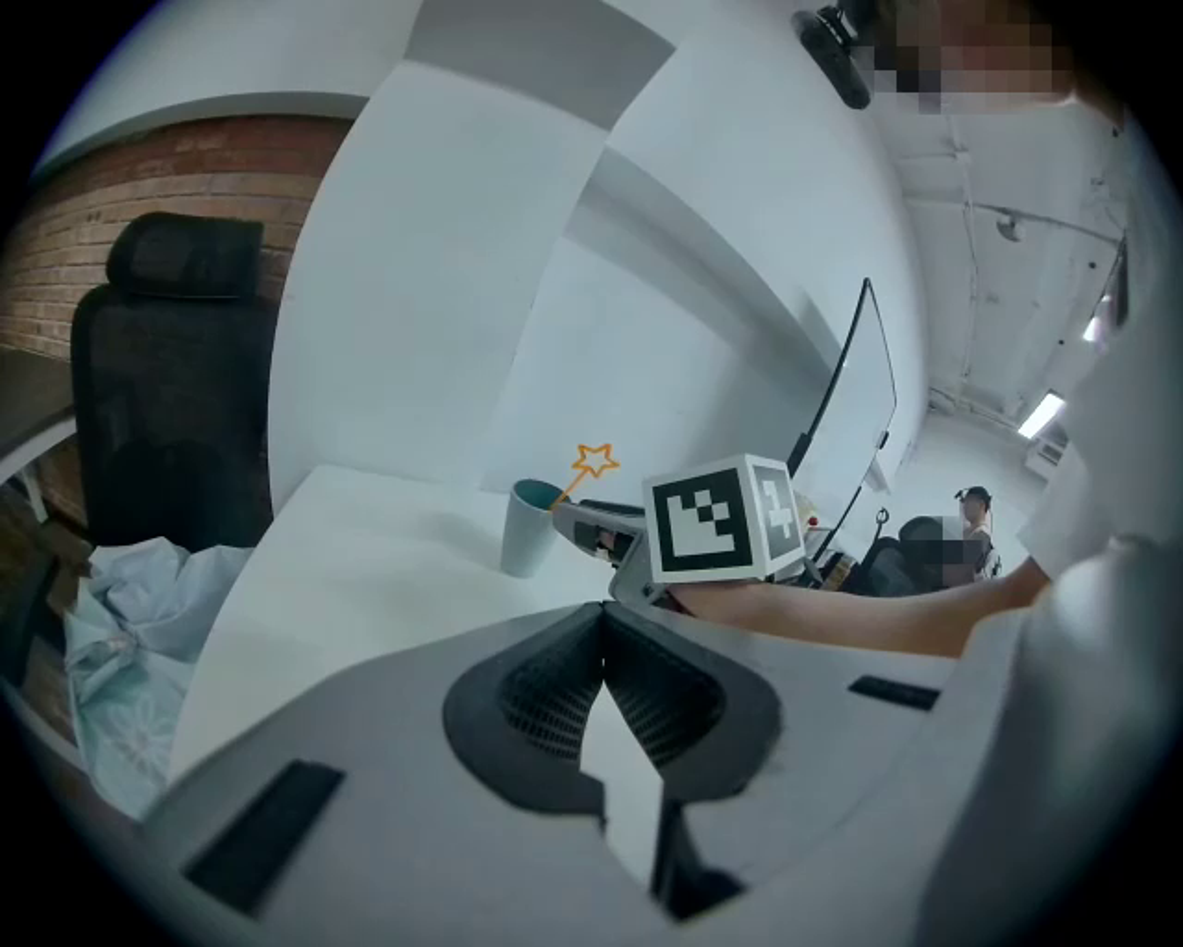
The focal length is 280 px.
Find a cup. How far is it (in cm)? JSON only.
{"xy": [527, 537], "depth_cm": 32.6}
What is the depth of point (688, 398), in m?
0.86
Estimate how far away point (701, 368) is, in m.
0.83
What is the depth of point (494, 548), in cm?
39.2
